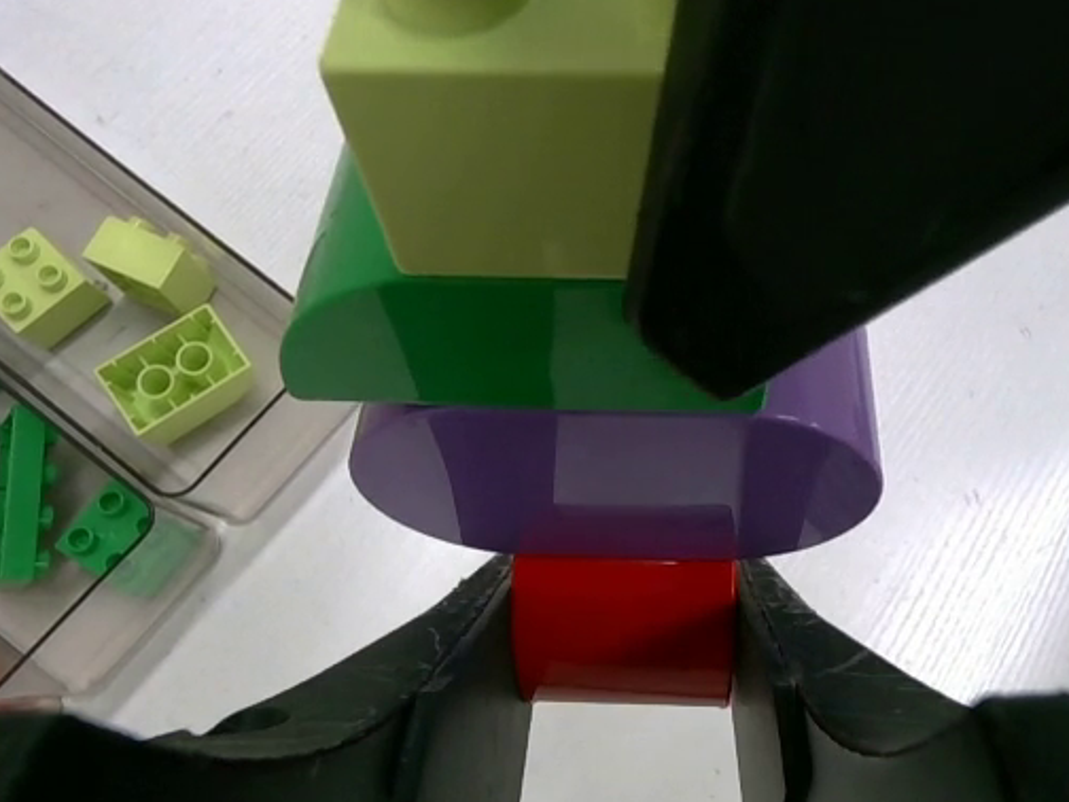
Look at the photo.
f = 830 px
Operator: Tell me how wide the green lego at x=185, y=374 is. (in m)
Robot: 0.048
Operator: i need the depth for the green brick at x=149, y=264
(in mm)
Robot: 307
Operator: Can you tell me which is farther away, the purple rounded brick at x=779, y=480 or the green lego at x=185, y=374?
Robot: green lego
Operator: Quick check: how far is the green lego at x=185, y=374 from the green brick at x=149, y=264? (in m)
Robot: 0.042
